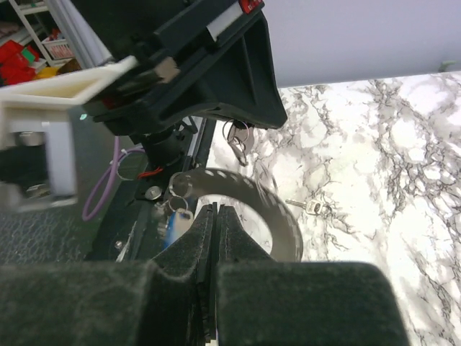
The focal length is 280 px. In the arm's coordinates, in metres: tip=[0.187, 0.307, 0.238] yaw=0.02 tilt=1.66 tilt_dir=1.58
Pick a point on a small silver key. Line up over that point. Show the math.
Small silver key: pixel (314, 205)
Spot straight below the gripper: (256, 339)
Error right in the image: about 0.094 m
Error up in the image: about 0.170 m
Image right, in the arm's axes = (cos(yaw), sin(yaw)) = (cos(0.02), sin(0.02)) = (1.000, 0.020)
Image up, in the arm's axes = (-sin(yaw), cos(yaw)) = (-0.020, 1.000)
Move = error right * image right + error up * image up = 0.094 * (1.000, 0.020) + 0.170 * (-0.020, 1.000) = (0.091, 0.172) m
Goal = tip + move = (0.187, 0.307) + (0.091, 0.172) = (0.278, 0.479) m
Distance to move = sqrt(0.091^2 + 0.172^2) = 0.195 m
Lined up before moving (within 0.02 m)? 0.195 >= 0.02, so no
